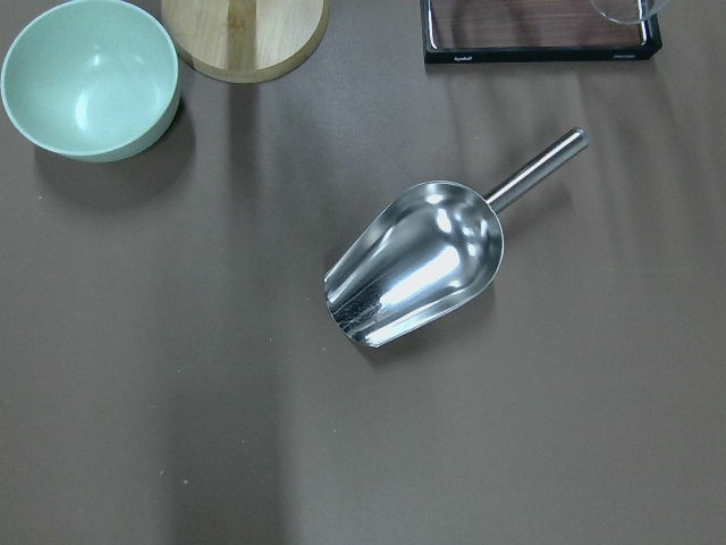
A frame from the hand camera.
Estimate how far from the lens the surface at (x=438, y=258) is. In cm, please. 41.9 centimeters
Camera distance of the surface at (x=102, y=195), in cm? 44.1 centimeters
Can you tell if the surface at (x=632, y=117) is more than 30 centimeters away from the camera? Yep
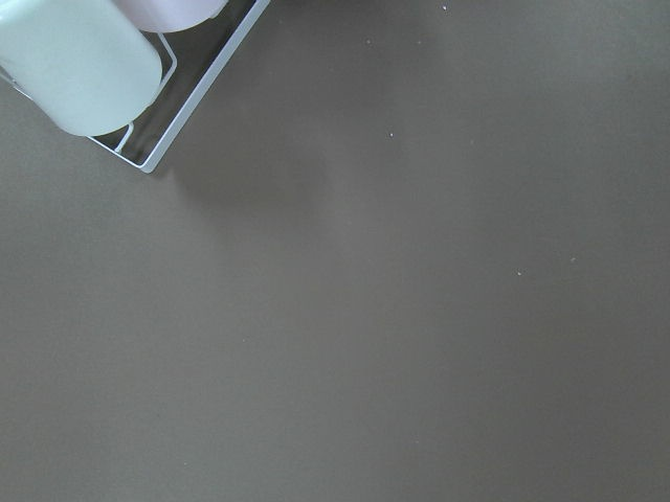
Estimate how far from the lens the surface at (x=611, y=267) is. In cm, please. 34.6 centimeters
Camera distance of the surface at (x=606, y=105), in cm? 36.2 centimeters
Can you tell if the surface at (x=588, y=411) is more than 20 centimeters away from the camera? Yep
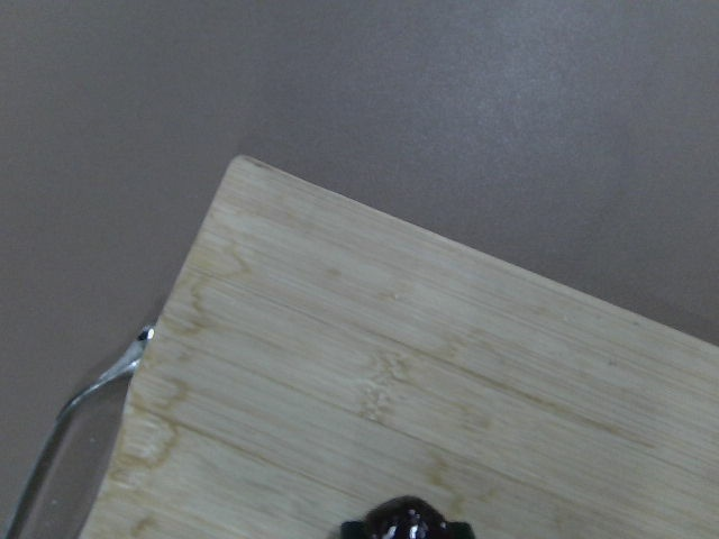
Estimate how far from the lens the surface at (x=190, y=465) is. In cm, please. 15.9 centimeters
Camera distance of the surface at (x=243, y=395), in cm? 16.2 centimeters
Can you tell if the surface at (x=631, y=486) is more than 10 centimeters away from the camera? Yep
